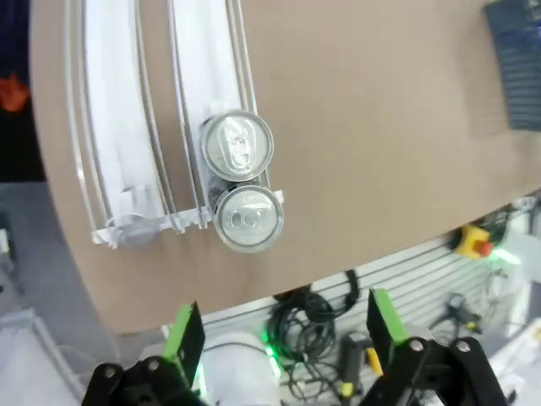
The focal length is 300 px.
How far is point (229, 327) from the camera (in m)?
0.564
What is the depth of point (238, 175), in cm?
22.8
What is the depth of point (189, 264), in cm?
38.4
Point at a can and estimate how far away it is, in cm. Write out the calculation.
Position in the image: (237, 143)
Edge pixels: (202, 145), (273, 145)
Span in pixels = 273 − 202 = 71 px
Physical span ≈ 5.4 cm
Distance = focal length × physical span ÷ span in pixels = 300 × 5.4 ÷ 71 = 22.8 cm
